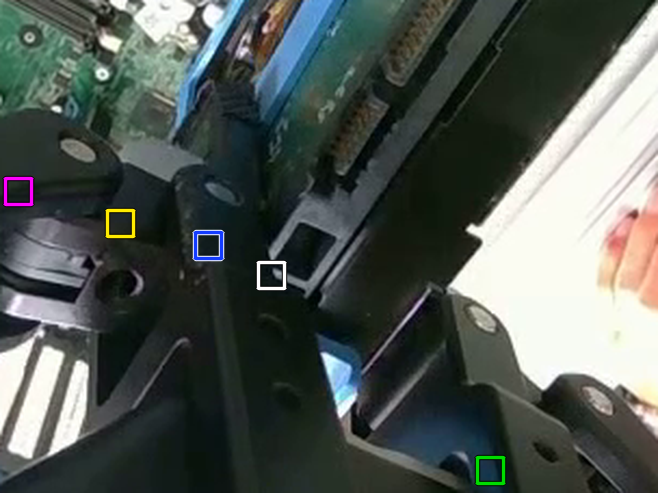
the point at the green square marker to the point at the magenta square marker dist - 6.1 cm
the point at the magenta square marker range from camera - 9.6 cm
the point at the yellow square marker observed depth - 11.4 cm
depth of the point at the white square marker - 10.5 cm
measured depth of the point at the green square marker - 9.3 cm
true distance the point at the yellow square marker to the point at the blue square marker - 1.4 cm
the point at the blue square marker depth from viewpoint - 10.8 cm
